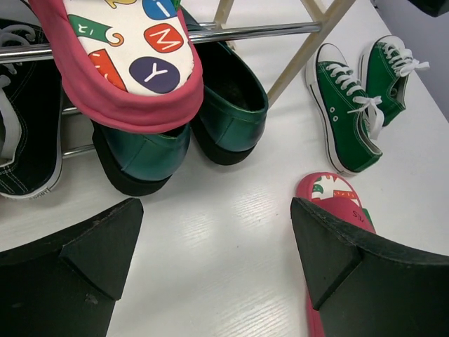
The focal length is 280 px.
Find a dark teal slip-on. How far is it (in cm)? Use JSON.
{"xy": [228, 126], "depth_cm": 30.7}
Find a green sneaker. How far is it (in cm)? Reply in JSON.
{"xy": [387, 63], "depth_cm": 53.1}
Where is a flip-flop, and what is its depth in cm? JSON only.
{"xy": [327, 189], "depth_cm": 40.4}
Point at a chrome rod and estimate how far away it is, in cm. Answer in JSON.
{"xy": [38, 52], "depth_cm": 17.8}
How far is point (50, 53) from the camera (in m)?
0.181
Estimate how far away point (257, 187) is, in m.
0.409
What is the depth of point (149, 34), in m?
0.162
